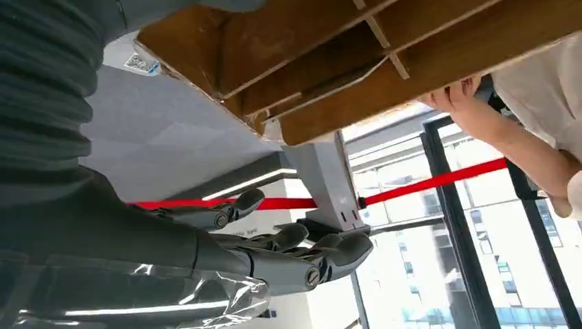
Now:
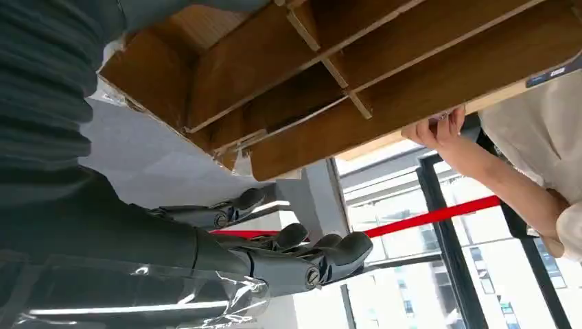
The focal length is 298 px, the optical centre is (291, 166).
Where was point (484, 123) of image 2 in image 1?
[497, 85]
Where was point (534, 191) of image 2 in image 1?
[546, 153]
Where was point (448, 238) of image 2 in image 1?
[450, 202]
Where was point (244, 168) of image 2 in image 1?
[274, 133]
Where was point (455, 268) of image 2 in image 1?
[456, 231]
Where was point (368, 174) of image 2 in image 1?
[372, 140]
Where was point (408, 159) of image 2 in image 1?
[412, 124]
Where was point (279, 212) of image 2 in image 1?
[285, 180]
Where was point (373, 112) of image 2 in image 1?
[410, 72]
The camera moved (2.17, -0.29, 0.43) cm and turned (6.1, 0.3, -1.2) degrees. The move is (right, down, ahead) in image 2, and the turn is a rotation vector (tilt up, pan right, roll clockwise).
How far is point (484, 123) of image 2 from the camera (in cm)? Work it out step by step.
Match in image 1: (497, 85)
Lens distortion: small
Corrected for the turn = (497, 85) rotated by (-6.1, -0.3, 1.2) degrees = (492, 123)
Disparity in x = 492 - 484 = 8 px, too small to triangulate
Depth ≈ 76.3 cm
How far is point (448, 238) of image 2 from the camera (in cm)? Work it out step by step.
Match in image 1: (450, 202)
Lens distortion: small
Corrected for the turn = (450, 202) rotated by (-6.1, -0.3, 1.2) degrees = (450, 238)
Disparity in x = 450 - 448 = 2 px, too small to triangulate
Depth ≈ 284.1 cm
